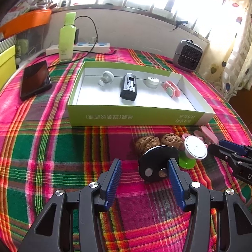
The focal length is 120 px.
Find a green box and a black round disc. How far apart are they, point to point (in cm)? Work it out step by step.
Green box: at (136, 116), depth ≈ 15.4 cm
Black round disc: at (158, 166), depth ≈ 11.7 cm
Offset in the image plane ≈ 5.9 cm
Depth offset = 15.4 - 11.7 = 3.7 cm
Straight-line distance = sqrt(offset in the image plane^2 + depth offset^2) = sqrt(5.9^2 + 3.7^2) = 7.0 cm
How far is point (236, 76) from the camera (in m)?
0.491
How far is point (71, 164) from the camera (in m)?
0.111
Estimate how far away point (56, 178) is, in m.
0.094
